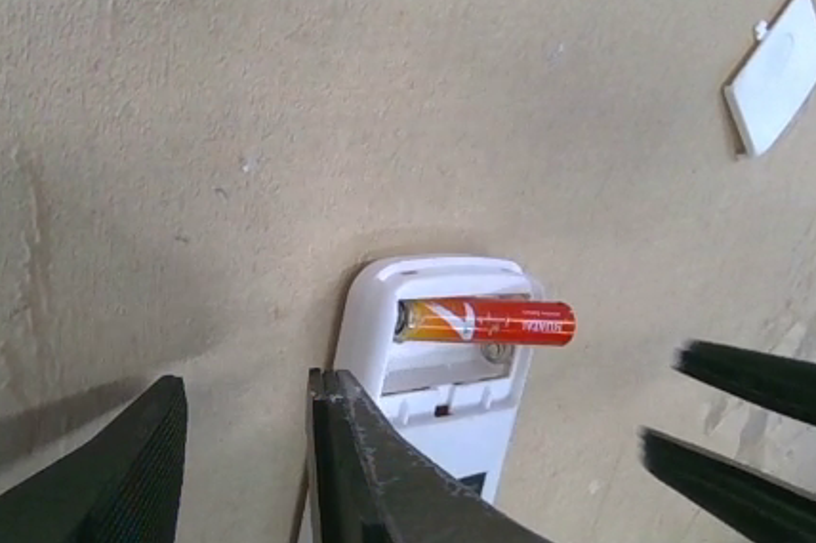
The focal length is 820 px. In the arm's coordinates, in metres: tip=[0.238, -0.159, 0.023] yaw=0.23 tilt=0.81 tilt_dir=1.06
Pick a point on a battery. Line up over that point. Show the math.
Battery: pixel (458, 319)
Spot straight below the gripper: (210, 353)
Error right in the image ≈ 0.051 m
Error up in the image ≈ 0.001 m
Image right, in the arm's axes = (cos(yaw), sin(yaw)) = (cos(0.23), sin(0.23)) = (0.974, 0.228)
Image up, in the arm's axes = (-sin(yaw), cos(yaw)) = (-0.228, 0.974)
Move = error right × image right + error up × image up = 0.051 × (0.974, 0.228) + 0.001 × (-0.228, 0.974) = (0.049, 0.013) m
New position = tip + move = (0.238, -0.159) + (0.049, 0.013) = (0.287, -0.146) m
Distance to move = √(0.049² + 0.013²) = 0.051 m
Lined up before the move (within 0.02 m)? 0.051 ≥ 0.02, so no
